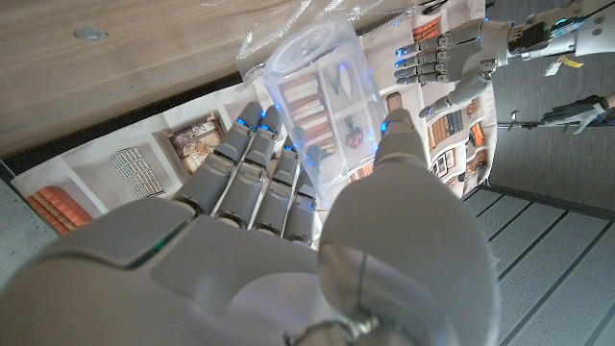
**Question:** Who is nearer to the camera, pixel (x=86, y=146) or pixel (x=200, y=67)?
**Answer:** pixel (x=200, y=67)

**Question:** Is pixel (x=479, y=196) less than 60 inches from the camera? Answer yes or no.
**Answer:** no

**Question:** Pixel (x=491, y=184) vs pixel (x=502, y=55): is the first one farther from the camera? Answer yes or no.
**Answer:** yes

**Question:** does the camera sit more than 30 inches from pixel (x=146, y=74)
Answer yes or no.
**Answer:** no

